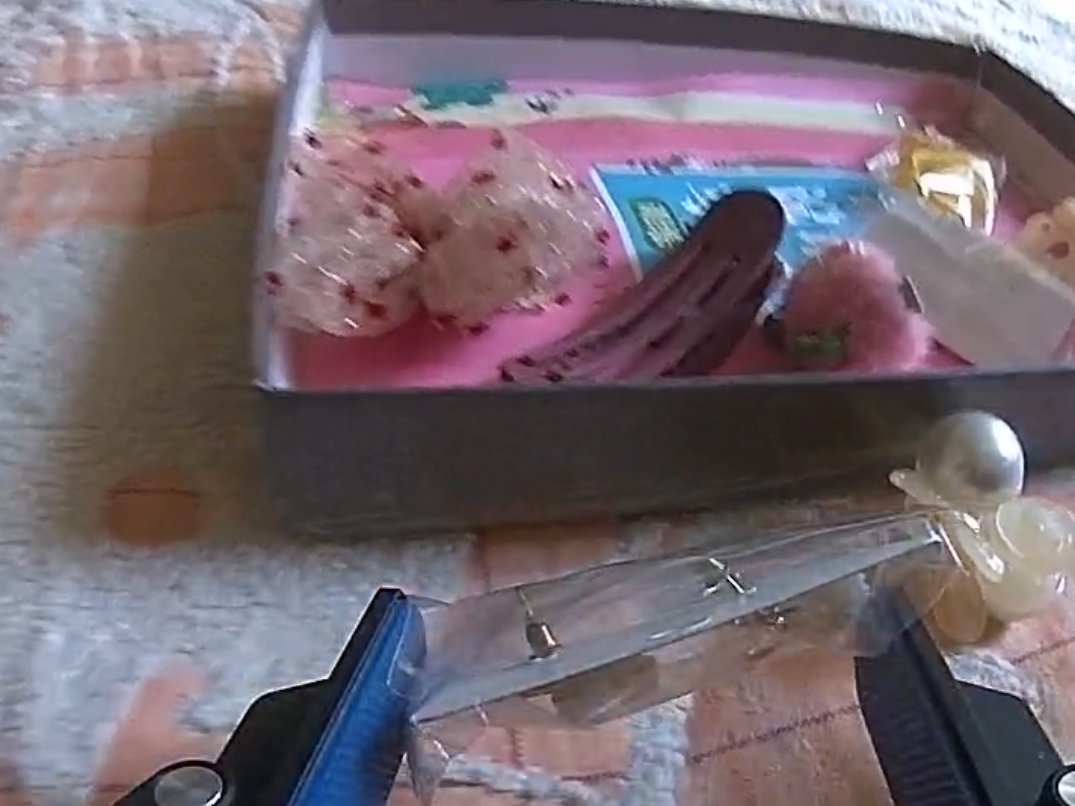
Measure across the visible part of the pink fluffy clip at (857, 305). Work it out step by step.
Actual size ≈ 3.3 cm
Edges: (782, 305), (915, 305)
Size in pixels = 915 - 782 = 133 px
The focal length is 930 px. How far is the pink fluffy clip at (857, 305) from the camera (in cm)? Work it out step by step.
Distance = focal length · actual size / size in pixels = 930 · 3.3 / 133 = 23.1 cm
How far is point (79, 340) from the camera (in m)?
0.209
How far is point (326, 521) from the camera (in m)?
0.177
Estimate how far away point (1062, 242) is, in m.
0.286
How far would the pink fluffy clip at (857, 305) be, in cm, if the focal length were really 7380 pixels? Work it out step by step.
Distance = focal length · actual size / size in pixels = 7380 · 3.3 / 133 = 183.1 cm
